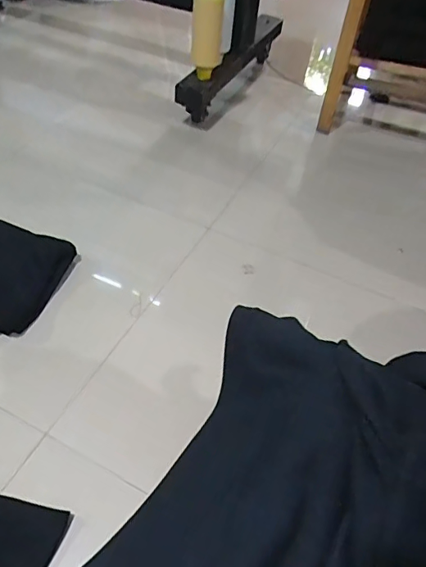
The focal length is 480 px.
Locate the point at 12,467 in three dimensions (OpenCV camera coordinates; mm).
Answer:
(-317, 291, 757)

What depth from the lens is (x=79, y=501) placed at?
2.416 feet

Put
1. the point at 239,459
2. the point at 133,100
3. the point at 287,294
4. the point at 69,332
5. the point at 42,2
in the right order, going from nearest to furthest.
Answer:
the point at 239,459 → the point at 69,332 → the point at 287,294 → the point at 133,100 → the point at 42,2

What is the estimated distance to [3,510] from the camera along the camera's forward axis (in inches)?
28.12

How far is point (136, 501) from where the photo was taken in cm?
74.0

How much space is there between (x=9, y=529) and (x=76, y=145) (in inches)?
43.46

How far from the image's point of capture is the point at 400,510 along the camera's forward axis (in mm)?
300

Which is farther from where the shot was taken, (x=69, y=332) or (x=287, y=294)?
(x=287, y=294)

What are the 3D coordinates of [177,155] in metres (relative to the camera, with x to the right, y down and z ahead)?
(-0.106, -0.381, 1.406)

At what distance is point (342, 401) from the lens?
1.085 feet

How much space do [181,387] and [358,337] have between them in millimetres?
454

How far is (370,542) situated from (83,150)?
139.1cm

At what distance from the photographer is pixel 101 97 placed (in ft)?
5.451

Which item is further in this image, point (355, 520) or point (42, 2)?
point (42, 2)

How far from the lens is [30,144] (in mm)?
1438

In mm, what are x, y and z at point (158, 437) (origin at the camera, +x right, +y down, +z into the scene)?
(-90, 254, 796)

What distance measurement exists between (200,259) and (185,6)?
1.005 metres

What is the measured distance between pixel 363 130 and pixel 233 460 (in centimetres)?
148.2

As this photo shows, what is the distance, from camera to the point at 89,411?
81.9cm

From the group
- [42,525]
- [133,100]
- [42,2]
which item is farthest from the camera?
[42,2]

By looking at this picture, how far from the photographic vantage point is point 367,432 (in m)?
0.312

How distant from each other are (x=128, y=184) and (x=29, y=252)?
56.3cm

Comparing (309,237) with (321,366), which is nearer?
(321,366)
